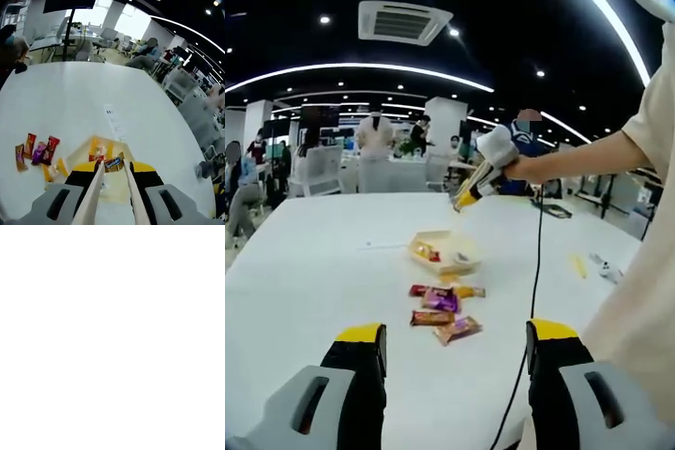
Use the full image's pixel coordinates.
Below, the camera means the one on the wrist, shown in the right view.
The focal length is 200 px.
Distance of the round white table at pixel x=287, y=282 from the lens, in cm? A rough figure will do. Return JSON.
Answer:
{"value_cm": 35}
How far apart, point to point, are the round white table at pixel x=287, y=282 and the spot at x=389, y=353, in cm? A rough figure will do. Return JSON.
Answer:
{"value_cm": 32}
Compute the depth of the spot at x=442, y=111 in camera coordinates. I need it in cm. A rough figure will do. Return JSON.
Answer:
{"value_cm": 475}
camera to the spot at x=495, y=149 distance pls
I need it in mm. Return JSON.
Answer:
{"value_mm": 366}
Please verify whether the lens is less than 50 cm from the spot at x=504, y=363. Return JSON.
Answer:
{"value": true}
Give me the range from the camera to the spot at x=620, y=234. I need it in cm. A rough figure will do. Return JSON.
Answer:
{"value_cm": 114}
